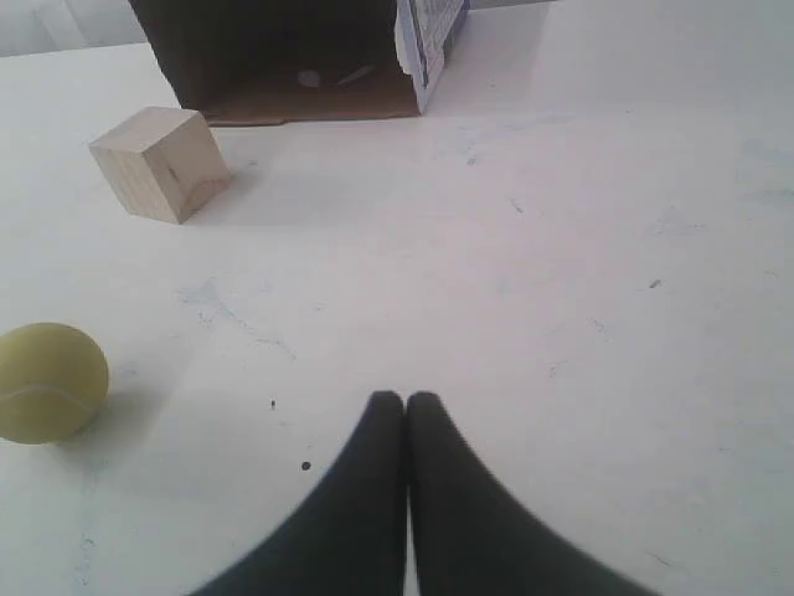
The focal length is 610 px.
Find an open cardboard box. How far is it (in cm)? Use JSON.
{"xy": [292, 56], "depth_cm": 67.2}
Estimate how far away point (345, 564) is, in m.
0.063
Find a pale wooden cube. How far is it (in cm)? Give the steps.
Position in the image: (159, 163)
Edge pixels: (115, 195), (212, 134)
Size in the image = sqrt((212 - 115)^2 + (195 - 134)^2) = 115 px
Actual size: about 8.5 cm
Depth = focal length * actual size / size in the image = 610 * 8.5 / 115 = 45.1 cm
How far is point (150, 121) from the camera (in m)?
0.459
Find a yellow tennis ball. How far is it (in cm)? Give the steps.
Position in the image: (49, 384)
Edge pixels: (54, 323), (54, 442)
Size in the image = 442 - 323 = 119 px
Actual size: about 5.6 cm
Depth = focal length * actual size / size in the image = 610 * 5.6 / 119 = 28.7 cm
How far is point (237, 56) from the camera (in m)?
0.643
